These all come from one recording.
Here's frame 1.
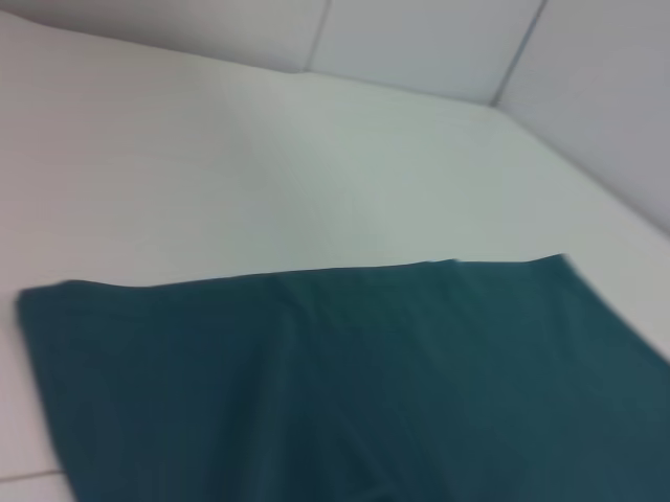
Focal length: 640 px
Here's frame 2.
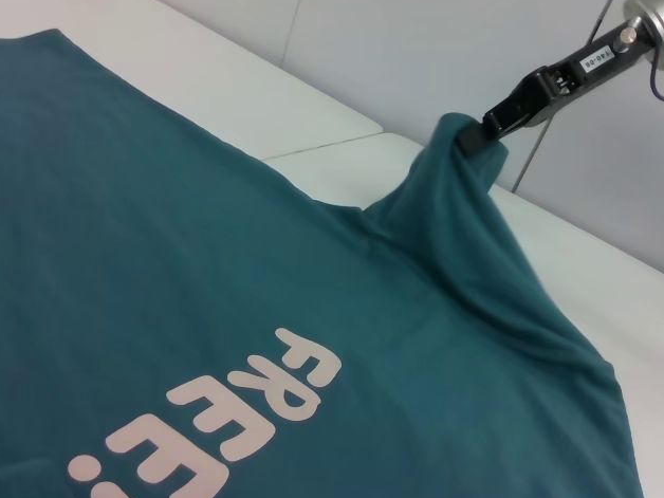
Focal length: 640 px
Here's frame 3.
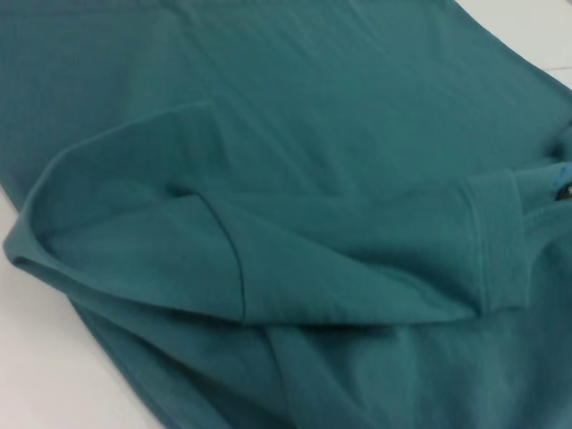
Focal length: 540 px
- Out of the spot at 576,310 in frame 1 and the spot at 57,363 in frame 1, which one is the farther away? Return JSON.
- {"result": "spot at 576,310 in frame 1"}
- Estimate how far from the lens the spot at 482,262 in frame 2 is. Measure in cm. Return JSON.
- {"result_cm": 49.6}
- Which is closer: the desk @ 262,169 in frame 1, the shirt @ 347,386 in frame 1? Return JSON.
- {"result": "shirt"}
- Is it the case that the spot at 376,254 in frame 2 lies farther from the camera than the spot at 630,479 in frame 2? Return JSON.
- {"result": true}
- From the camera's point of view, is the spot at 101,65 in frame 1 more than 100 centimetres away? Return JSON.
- {"result": false}
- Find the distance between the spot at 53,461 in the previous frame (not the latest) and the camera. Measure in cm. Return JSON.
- {"result_cm": 27.1}
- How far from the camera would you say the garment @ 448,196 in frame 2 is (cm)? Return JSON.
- {"result_cm": 50.8}
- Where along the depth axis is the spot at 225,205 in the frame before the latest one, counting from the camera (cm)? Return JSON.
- {"result_cm": 51.3}
